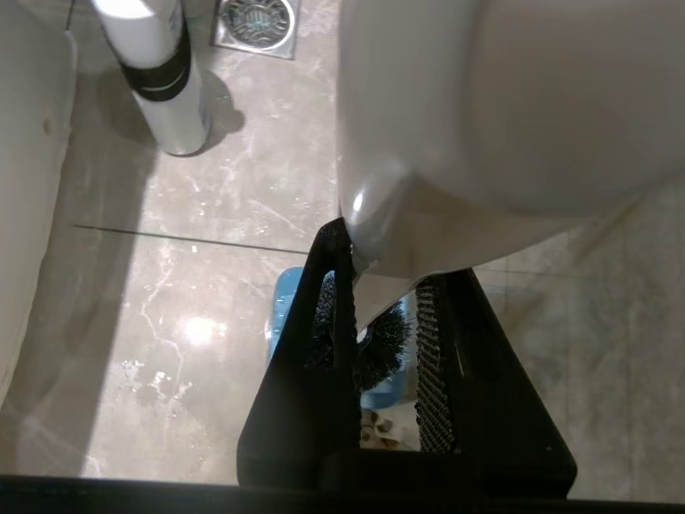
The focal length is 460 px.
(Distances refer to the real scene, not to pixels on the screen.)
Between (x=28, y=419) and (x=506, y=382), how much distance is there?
20.28 inches

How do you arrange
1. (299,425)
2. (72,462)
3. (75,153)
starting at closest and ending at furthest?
(299,425)
(72,462)
(75,153)

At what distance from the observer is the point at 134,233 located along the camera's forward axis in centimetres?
49.6

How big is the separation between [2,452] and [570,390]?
60.8cm

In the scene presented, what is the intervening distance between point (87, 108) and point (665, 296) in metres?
0.740

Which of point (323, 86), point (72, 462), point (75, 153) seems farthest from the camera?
point (323, 86)

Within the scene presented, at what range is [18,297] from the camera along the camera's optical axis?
0.444m

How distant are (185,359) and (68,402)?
119 mm

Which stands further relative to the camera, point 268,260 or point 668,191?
point 668,191

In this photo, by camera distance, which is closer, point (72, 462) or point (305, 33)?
point (72, 462)

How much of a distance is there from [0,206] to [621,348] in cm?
68.5

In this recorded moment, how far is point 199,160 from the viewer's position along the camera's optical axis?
52.5cm

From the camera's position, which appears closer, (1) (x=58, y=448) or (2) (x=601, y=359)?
(1) (x=58, y=448)

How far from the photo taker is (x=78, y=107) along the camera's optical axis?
1.667 ft

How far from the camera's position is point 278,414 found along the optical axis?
0.242 ft

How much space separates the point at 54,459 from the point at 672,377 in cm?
70.8

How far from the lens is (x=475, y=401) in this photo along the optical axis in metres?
0.077

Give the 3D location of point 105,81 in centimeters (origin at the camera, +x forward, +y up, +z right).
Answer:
(51.9, 20.2, -27.2)

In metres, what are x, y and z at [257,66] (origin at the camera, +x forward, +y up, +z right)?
(0.561, 0.234, -0.105)

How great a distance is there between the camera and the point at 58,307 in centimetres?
46.7

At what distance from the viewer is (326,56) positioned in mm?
580

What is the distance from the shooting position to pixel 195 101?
44.1 cm

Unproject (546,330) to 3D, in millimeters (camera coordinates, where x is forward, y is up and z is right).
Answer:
(547, -87, 243)
